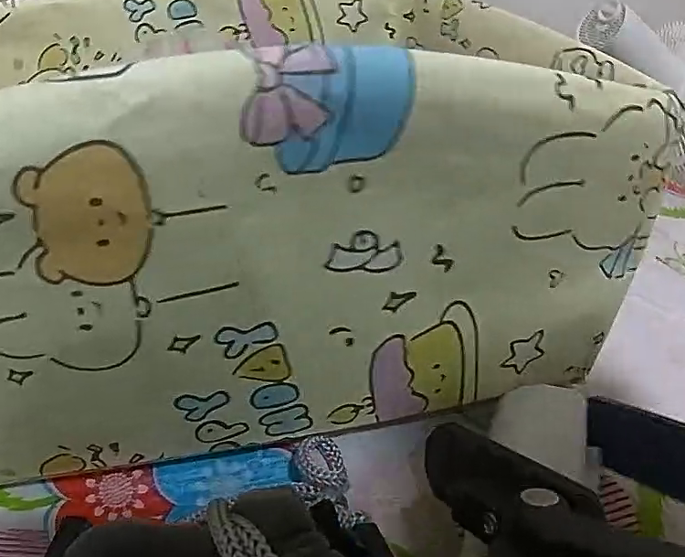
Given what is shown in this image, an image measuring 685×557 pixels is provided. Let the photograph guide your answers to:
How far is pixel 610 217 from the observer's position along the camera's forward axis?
0.123 meters

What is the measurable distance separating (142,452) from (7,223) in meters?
0.068

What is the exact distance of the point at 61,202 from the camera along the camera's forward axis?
0.073 meters

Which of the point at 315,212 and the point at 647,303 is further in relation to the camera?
the point at 647,303

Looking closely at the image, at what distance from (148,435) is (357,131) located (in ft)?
0.255

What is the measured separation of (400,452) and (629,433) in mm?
65

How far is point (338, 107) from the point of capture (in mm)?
84

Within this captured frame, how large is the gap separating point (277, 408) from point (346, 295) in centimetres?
3.3

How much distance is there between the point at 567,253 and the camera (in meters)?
0.126

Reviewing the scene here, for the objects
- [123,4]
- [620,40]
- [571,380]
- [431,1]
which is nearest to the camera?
[571,380]

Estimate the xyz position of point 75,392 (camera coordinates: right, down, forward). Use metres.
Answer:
(-0.050, 0.021, 0.096)

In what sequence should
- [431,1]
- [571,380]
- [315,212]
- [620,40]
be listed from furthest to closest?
[620,40], [431,1], [571,380], [315,212]

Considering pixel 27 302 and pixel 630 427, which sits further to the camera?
pixel 630 427

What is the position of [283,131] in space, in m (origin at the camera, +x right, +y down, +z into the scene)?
(-0.008, -0.022, 0.083)

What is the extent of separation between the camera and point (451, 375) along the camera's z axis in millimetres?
139

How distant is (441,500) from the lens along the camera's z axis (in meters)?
0.124

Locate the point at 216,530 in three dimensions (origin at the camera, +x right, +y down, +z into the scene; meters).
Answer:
(-0.018, 0.038, 0.077)

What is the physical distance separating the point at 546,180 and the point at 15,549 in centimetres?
14.4

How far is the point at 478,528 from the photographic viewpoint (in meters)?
0.094

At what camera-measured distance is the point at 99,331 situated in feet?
0.295

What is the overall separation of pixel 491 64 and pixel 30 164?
76 mm

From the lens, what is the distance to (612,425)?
140 mm
